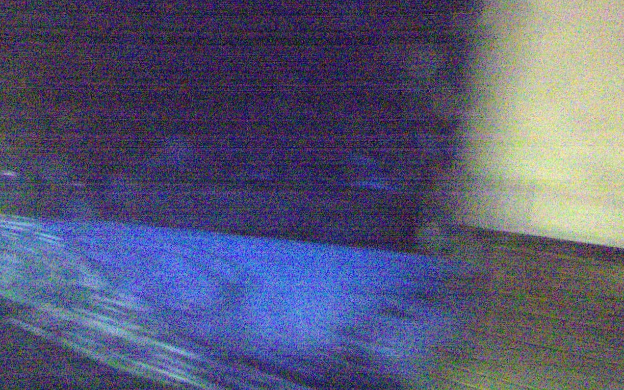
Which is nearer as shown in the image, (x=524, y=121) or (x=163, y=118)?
(x=524, y=121)

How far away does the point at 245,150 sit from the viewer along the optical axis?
14.4m

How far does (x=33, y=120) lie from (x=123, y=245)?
6.59 metres

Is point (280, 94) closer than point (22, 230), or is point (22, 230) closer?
point (22, 230)

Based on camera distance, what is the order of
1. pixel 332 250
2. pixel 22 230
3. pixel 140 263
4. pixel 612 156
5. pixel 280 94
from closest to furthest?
pixel 612 156 < pixel 140 263 < pixel 22 230 < pixel 332 250 < pixel 280 94

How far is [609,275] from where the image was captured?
2182 millimetres

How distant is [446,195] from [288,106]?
5.44m

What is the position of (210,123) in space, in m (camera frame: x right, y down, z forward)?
(-3.14, -2.14, 15.32)

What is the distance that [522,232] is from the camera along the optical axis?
3.49 meters

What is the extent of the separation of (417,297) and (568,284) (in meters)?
5.47

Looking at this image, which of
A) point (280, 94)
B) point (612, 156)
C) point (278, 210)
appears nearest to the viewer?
point (612, 156)

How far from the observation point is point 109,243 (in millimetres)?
9161

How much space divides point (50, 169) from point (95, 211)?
2231 millimetres

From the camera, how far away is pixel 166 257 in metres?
8.34

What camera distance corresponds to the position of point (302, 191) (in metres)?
13.5

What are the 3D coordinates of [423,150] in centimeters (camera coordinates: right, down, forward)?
(297, -115, 1383)

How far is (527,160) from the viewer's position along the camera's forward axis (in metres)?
3.52

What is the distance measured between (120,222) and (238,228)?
3074 mm

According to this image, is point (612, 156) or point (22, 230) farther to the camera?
point (22, 230)

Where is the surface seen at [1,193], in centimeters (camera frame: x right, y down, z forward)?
(-792, -3, 1216)

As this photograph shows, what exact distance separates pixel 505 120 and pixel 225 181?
1058 cm

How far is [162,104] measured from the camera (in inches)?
635

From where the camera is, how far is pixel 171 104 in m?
15.8
